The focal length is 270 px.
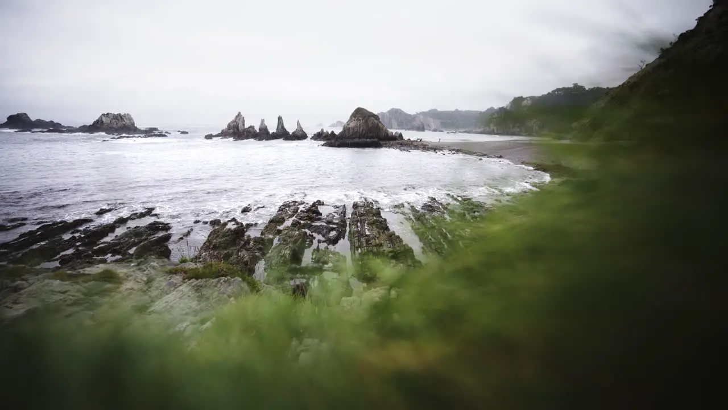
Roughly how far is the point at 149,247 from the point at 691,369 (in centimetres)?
1186

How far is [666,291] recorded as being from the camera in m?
1.08

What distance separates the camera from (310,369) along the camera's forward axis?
52.0 inches

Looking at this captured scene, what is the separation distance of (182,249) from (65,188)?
14340 millimetres

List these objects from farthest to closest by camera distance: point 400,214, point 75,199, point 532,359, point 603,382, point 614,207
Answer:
1. point 75,199
2. point 400,214
3. point 614,207
4. point 532,359
5. point 603,382

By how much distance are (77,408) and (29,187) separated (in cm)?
2443

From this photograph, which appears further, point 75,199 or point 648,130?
point 75,199

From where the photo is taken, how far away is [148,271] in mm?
4895

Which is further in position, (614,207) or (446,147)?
(446,147)

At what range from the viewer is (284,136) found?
243 feet

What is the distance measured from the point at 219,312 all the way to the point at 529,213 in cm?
250

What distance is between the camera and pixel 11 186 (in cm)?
1625

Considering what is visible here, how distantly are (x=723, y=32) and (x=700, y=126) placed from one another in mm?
614

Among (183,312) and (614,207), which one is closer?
(614,207)

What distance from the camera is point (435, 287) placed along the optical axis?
1.63 m

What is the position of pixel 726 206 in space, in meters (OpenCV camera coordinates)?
(1.77, 0.01, 1.31)

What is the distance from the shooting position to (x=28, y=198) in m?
13.9

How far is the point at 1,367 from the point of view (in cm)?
136

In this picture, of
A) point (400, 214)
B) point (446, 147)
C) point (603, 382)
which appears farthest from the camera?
point (446, 147)

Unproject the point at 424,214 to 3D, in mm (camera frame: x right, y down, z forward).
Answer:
(2548, 419, 11242)

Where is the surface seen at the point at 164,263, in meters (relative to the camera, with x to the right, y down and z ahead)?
(-4.74, 1.40, 6.35)

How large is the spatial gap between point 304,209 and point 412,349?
12210 mm

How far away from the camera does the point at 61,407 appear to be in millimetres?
1169
